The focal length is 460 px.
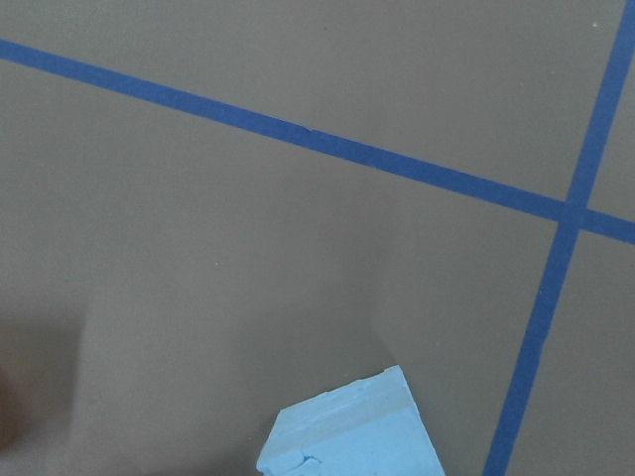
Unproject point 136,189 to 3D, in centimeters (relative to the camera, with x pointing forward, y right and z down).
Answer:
(23.2, -9.1, -2.5)

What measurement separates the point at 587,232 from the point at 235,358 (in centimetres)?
17.7

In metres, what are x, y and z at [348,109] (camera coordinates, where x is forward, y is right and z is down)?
(0.224, 0.015, -0.064)

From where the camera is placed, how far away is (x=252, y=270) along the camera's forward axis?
226 mm

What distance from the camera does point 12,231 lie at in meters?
0.237

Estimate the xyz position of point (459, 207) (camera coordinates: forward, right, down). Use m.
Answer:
(0.218, 0.068, -0.015)

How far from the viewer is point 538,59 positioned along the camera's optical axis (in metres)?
0.217

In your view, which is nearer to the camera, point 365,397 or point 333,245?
point 365,397

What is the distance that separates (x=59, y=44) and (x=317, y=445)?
0.764 feet

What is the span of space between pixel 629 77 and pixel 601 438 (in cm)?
16.7

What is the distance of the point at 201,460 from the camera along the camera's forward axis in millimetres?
226

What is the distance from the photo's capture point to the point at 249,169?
0.747 feet

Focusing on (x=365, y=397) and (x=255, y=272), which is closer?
(x=365, y=397)

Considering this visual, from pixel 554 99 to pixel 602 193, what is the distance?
49 millimetres

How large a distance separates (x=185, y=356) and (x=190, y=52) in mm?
153

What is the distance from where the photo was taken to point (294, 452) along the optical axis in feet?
0.539

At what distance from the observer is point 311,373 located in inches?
8.75

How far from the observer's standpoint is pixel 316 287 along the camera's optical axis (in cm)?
22.3

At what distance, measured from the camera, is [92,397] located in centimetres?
23.1

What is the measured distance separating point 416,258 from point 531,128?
81mm

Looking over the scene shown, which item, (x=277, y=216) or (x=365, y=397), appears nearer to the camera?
(x=365, y=397)
